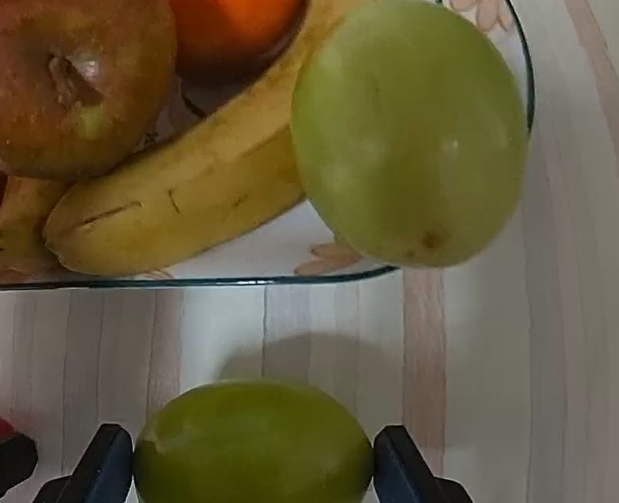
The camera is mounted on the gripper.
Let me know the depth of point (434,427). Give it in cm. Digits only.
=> 13.7
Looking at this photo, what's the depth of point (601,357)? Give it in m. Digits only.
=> 0.133
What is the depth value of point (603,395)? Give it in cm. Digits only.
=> 13.0
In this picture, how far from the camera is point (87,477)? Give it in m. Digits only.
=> 0.081
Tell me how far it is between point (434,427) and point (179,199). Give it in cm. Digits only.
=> 9.8
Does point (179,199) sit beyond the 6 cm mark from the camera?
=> yes
